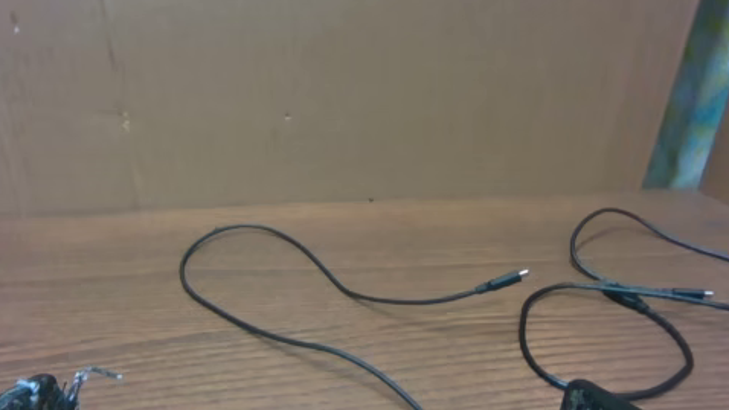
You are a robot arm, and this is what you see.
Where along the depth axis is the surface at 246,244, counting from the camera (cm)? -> 53.4 cm
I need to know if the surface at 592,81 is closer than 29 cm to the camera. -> no
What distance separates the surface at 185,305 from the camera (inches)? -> 16.8 in
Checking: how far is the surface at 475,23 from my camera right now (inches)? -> 22.9 in
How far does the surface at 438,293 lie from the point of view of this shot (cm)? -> 45.7 cm
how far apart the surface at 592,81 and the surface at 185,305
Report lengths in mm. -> 537 mm
